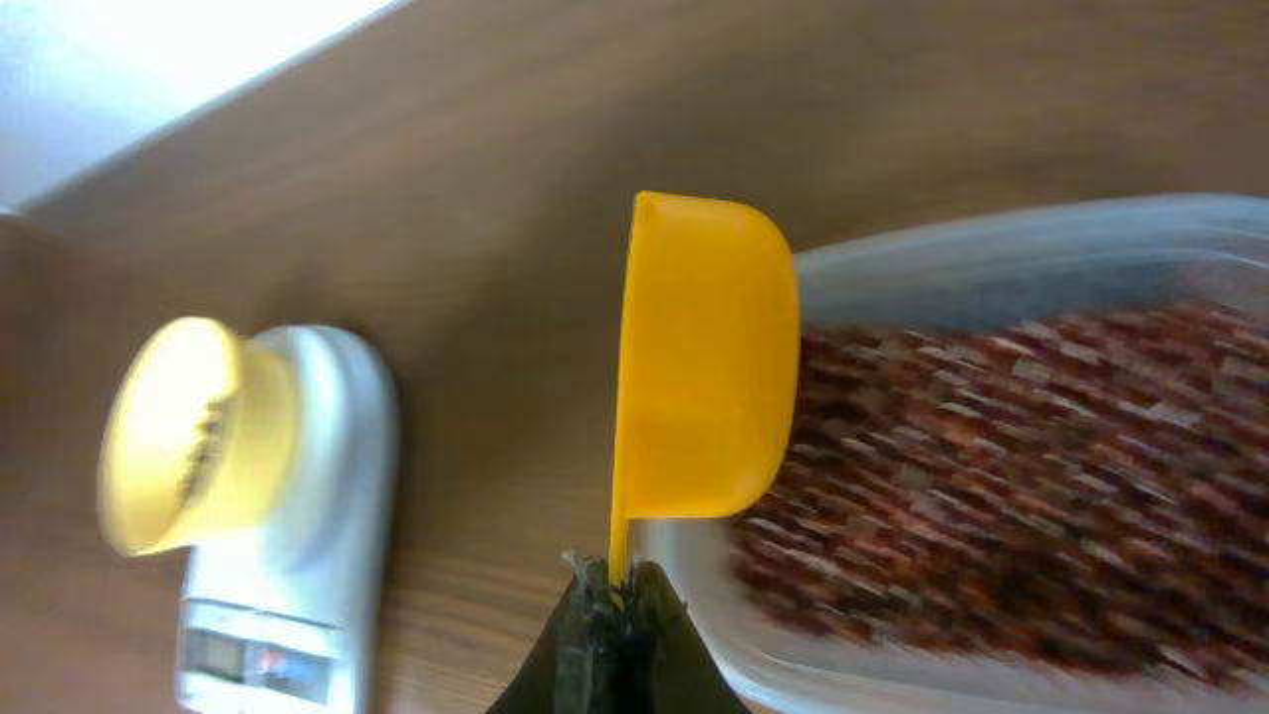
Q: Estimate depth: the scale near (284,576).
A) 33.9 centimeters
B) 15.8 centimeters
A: A) 33.9 centimeters
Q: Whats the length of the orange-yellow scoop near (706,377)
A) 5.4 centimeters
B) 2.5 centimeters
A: A) 5.4 centimeters
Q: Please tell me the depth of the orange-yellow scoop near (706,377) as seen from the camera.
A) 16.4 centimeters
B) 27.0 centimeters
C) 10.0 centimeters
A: C) 10.0 centimeters
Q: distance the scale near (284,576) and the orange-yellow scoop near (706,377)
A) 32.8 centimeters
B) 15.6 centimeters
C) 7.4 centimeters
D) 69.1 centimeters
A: A) 32.8 centimeters
